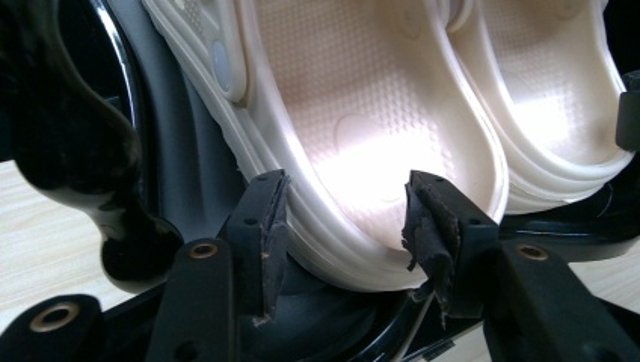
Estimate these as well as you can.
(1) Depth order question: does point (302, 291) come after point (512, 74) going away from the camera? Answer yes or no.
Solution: No
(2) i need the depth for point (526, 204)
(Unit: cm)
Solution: About 14.9 centimeters from the camera.
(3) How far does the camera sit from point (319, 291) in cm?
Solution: Estimated at 13.6 centimeters.
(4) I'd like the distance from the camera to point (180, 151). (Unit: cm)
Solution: Its depth is about 15.6 centimeters.
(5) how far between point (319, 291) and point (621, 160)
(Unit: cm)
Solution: Straight line: 14.8 centimeters.
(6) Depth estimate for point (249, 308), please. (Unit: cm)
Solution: 7.2 centimeters from the camera.
